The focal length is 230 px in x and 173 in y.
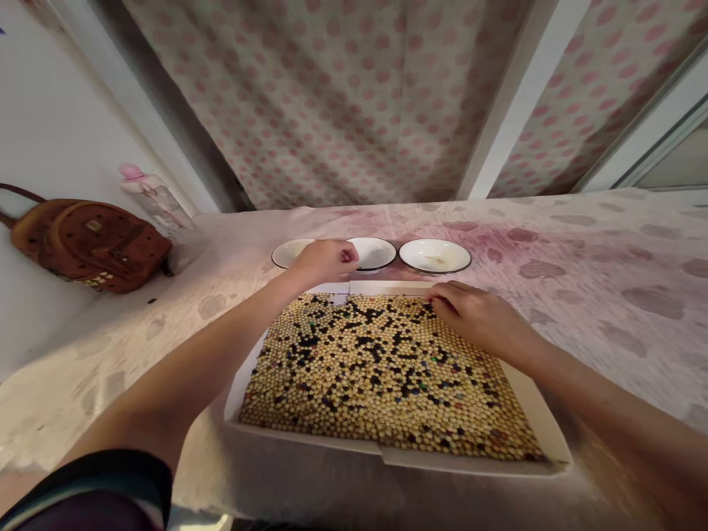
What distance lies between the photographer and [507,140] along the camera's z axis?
1.741ft

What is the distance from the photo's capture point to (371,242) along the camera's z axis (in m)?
0.447

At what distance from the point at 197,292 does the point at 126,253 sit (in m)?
0.165

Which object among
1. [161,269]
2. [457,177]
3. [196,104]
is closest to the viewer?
[161,269]

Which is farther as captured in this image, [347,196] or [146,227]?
[347,196]

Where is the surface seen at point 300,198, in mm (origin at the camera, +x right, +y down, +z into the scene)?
(-188, -304, 767)

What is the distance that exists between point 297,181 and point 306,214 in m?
0.189

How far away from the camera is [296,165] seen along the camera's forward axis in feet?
2.171

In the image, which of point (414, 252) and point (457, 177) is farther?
point (457, 177)

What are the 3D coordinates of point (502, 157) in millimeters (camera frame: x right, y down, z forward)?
(320, -317, 563)

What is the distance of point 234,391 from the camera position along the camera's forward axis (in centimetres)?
24.7

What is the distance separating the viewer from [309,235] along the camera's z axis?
1.768ft

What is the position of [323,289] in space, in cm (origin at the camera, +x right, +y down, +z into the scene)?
(-5.3, 5.4, 38.7)

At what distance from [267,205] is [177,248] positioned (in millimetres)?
393

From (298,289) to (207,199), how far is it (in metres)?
0.618

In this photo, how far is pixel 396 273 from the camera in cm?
43.5

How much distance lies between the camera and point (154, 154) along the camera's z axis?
0.511 m

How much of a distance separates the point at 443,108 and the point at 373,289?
0.561 m

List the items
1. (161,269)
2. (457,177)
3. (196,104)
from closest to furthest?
1. (161,269)
2. (196,104)
3. (457,177)

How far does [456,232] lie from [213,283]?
52.4 cm

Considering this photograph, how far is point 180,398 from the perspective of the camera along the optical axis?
17.9cm

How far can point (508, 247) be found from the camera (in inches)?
19.28

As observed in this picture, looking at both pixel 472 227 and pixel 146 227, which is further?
pixel 472 227
